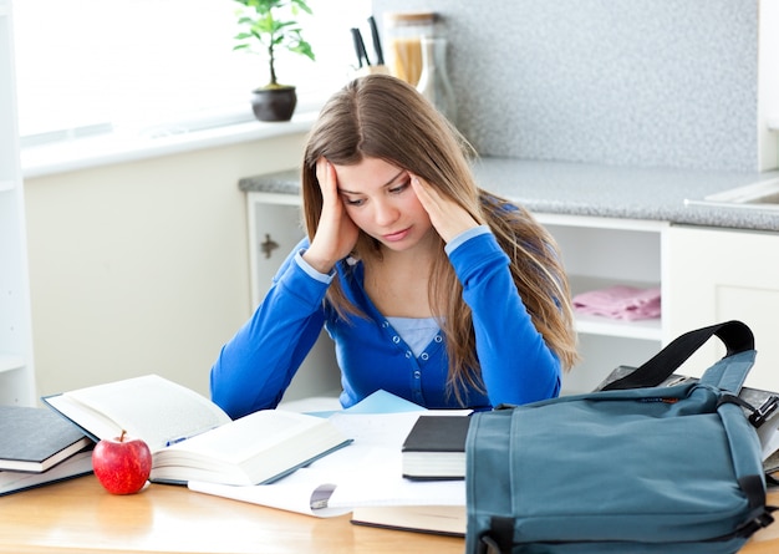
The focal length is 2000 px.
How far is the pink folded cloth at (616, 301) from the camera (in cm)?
451.4
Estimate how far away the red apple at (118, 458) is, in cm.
290.4
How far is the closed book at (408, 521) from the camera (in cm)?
274.6
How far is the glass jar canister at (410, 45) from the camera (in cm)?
513.7
